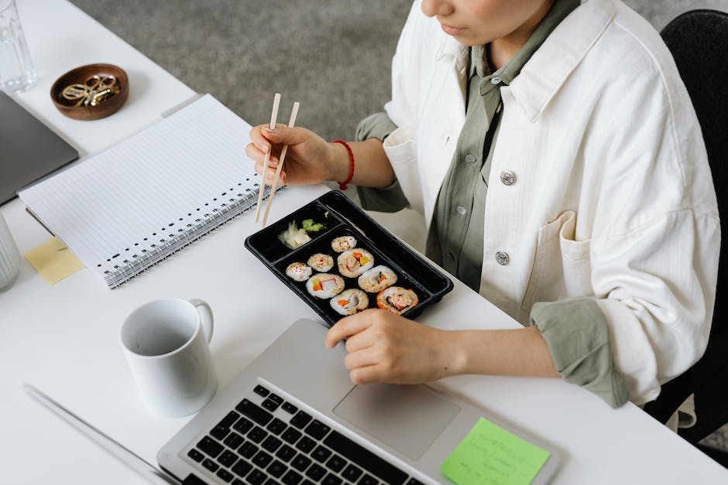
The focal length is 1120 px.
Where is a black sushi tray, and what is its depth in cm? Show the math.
Pixel: (365, 238)
Edge pixels: (248, 237), (451, 281)
Apparent size = √((451 − 248)² + (281 − 237)²) = 208 px
True size ≈ 22.7 cm
Depth = focal length × true size / apparent size = 1120 × 22.7 / 208 = 122.2 cm
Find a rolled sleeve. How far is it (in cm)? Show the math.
Pixel: (581, 346)
Edge pixels: (552, 302), (620, 405)
Apparent size = √((620 − 552)² + (405 − 302)²) = 123 px
True size ≈ 12.1 cm
Depth = focal length × true size / apparent size = 1120 × 12.1 / 123 = 110.2 cm
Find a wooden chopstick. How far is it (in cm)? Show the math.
Pixel: (268, 156)
Edge pixels: (255, 221), (279, 93)
Apparent size = √((279 − 255)² + (221 − 93)²) = 130 px
True size ≈ 13.9 cm
Depth = focal length × true size / apparent size = 1120 × 13.9 / 130 = 119.8 cm
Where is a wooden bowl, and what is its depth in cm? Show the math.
Pixel: (86, 99)
Edge pixels: (53, 100), (128, 83)
Apparent size = √((128 − 53)² + (100 − 83)²) = 77 px
True size ≈ 9.5 cm
Depth = focal length × true size / apparent size = 1120 × 9.5 / 77 = 138.2 cm
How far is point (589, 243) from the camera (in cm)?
118.4
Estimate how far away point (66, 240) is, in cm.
122.6
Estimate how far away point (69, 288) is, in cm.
119.3
